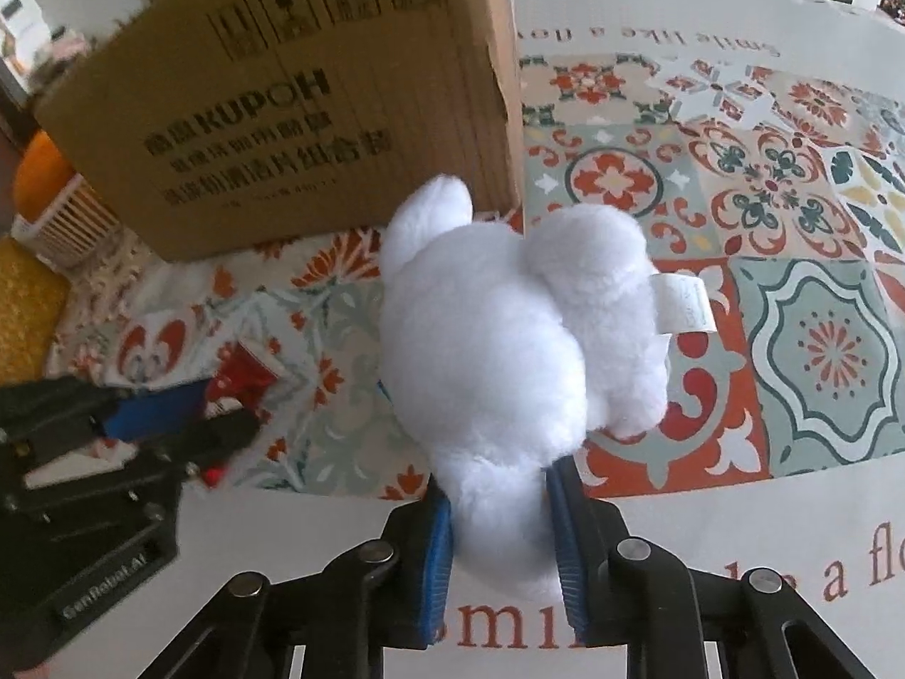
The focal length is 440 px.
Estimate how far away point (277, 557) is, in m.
0.152
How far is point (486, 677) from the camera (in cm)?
12.6
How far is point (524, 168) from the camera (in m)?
0.215
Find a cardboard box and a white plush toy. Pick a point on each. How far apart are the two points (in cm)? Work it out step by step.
Cardboard box: pixel (338, 60), depth ≈ 11.8 cm
White plush toy: pixel (516, 343), depth ≈ 10.0 cm
Difference across the image ≈ 11.4 cm
Depth difference = 11.8 - 10.0 = 1.8 cm
Straight-line distance = sqrt(difference across the image^2 + depth difference^2) = sqrt(11.4^2 + 1.8^2) = 11.5 cm
